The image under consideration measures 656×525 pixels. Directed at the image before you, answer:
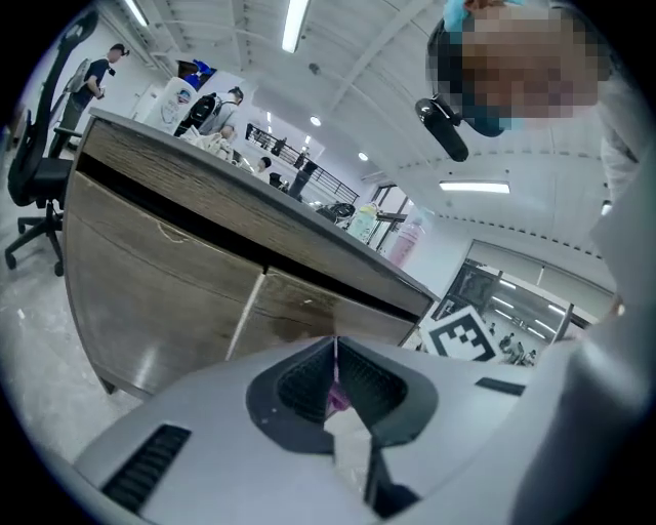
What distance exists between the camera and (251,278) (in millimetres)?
187

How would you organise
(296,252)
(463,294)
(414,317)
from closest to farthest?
1. (296,252)
2. (414,317)
3. (463,294)

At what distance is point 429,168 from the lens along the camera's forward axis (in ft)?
7.91

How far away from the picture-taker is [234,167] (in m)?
0.14

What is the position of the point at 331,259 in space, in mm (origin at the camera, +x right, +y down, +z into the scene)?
(-3, -1, 216)

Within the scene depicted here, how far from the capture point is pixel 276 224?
0.572ft

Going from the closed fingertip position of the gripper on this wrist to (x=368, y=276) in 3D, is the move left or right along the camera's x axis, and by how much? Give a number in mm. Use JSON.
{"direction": "right", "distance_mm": 50}

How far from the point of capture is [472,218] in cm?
296.8

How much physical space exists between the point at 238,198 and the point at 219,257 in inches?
3.00

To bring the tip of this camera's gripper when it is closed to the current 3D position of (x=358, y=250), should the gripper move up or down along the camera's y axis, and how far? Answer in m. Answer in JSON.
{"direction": "up", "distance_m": 0.069}

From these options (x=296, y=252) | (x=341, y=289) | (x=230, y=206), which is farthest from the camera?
(x=341, y=289)

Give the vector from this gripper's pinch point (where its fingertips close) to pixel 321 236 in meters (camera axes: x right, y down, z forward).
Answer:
(-0.024, -0.086, 0.089)

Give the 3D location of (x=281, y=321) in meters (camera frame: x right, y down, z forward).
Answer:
(-0.081, 0.094, 0.222)

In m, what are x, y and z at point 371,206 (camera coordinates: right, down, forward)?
(0.162, -0.231, 0.620)

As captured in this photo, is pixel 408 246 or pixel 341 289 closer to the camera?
pixel 341 289

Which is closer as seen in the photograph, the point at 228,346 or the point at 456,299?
the point at 228,346

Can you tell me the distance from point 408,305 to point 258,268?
0.31 metres

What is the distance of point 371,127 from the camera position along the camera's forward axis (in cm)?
226.9

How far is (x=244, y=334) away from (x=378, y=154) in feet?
12.42

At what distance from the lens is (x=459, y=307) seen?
2.93m

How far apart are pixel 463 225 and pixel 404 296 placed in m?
4.54

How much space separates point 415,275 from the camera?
156.36 inches

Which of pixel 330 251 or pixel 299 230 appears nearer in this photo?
pixel 299 230

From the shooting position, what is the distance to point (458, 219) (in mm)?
3402

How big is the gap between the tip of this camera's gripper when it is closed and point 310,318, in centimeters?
14.2

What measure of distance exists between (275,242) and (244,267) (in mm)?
52

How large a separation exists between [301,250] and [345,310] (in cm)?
13.2
